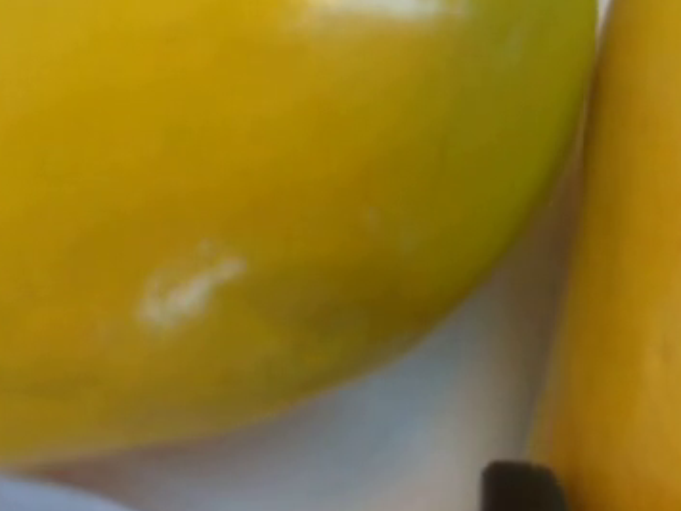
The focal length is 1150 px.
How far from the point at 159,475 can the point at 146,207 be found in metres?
0.064

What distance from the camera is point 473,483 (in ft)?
0.513

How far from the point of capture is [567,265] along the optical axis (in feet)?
0.489

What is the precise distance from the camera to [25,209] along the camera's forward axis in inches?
4.57

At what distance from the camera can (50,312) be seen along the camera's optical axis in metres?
0.118

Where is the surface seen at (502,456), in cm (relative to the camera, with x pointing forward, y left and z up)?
(15.5, -2.2, -2.7)

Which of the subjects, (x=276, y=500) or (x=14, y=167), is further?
(x=276, y=500)

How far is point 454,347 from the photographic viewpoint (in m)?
0.155

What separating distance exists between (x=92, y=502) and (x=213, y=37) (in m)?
0.081

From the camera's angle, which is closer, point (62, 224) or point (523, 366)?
point (62, 224)

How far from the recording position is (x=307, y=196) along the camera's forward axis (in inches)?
4.52

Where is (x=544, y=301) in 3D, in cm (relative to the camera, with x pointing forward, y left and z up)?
(15.1, -2.7, -0.6)

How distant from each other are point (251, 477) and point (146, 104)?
6.9 cm

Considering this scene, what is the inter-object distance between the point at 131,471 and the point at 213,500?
1.3cm

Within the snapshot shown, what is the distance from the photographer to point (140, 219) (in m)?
0.115

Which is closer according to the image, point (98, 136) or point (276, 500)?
point (98, 136)

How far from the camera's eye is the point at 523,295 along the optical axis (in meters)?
0.152

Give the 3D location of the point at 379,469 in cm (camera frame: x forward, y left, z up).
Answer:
(15.9, -0.5, -3.0)

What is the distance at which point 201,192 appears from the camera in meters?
0.114
